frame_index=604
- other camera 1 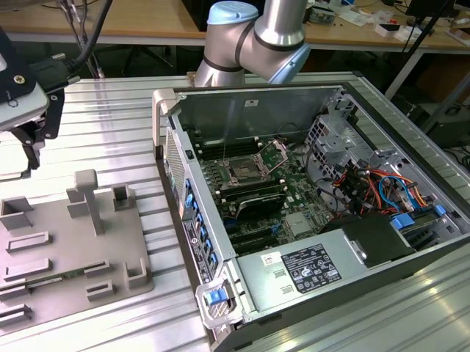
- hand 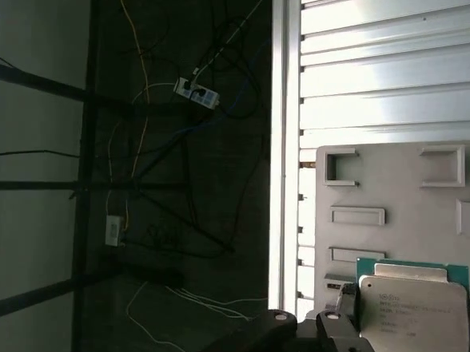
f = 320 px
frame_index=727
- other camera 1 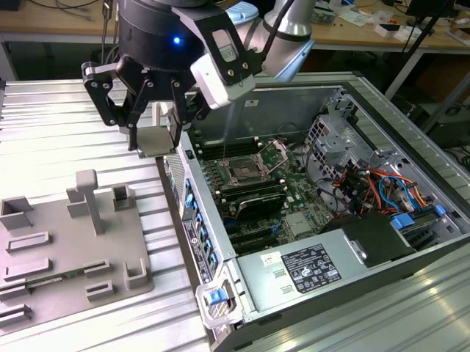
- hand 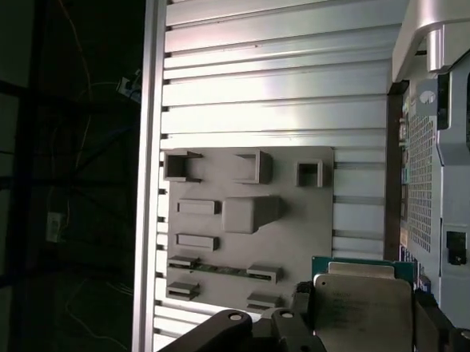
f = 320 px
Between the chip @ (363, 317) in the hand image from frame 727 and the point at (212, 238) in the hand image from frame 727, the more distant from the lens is the point at (212, 238) in the hand image from frame 727.
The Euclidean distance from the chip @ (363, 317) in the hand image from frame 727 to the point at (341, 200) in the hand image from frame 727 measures 0.2 m.
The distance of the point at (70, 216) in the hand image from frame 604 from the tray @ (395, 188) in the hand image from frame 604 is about 1.5 m.
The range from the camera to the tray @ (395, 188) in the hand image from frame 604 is 0.3 m.
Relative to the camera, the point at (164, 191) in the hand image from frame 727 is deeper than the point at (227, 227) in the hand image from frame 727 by 0.2 m.
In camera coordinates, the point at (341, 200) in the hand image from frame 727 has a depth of 0.3 m.
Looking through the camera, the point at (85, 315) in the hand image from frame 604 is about 1.5 m away.
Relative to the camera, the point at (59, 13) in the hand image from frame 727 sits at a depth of 1.6 m.
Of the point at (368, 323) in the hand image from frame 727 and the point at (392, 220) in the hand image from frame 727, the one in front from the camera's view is the point at (368, 323) in the hand image from frame 727.
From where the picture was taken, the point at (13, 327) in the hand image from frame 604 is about 1.3 m away.
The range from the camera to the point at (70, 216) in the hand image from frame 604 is 1.4 m.
